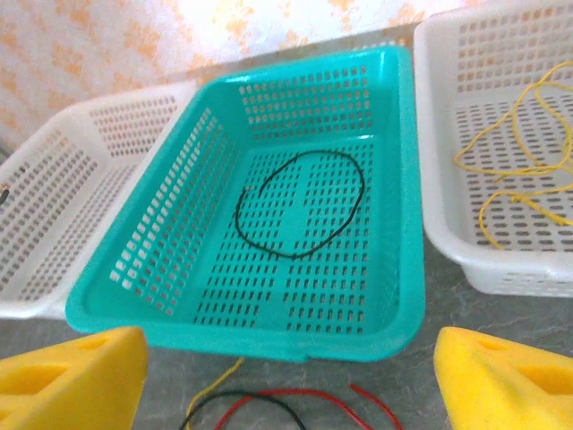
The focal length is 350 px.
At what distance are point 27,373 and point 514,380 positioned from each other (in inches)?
3.74

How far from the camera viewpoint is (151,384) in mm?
319

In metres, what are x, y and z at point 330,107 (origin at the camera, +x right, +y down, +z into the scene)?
(0.052, -0.132, 0.445)

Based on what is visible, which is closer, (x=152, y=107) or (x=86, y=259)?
(x=86, y=259)

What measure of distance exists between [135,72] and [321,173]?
33.9cm

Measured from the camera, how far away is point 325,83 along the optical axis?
42.8cm

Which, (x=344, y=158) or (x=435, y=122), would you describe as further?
(x=344, y=158)

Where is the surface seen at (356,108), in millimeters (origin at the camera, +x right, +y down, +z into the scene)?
(83, -129, 437)

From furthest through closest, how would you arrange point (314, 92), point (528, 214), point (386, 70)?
point (314, 92)
point (386, 70)
point (528, 214)

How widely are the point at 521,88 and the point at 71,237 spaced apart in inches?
24.65

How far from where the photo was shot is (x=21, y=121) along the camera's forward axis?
0.65 meters

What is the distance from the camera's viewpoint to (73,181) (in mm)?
543

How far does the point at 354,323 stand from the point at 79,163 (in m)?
0.50

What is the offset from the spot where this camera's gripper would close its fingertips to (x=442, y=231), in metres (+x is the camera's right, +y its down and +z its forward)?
(0.095, -0.023, 0.124)

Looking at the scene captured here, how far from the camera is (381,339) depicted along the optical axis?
18.5cm

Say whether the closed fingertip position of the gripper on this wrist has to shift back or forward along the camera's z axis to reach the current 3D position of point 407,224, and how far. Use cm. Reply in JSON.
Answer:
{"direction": "forward", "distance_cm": 13.5}

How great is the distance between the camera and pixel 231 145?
18.76 inches

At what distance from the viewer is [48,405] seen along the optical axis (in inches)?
2.29

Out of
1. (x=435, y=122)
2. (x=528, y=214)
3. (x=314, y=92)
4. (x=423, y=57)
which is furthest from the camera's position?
(x=314, y=92)

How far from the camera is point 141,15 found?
0.47m

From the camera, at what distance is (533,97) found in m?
0.42

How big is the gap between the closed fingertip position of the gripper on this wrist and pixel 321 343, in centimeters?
10.7

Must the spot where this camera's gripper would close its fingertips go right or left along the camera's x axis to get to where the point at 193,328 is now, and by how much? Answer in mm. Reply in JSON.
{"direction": "left", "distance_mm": 62}

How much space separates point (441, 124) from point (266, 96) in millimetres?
232

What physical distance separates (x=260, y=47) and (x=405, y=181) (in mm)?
326

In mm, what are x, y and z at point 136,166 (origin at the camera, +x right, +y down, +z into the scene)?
(-250, -75, 568)
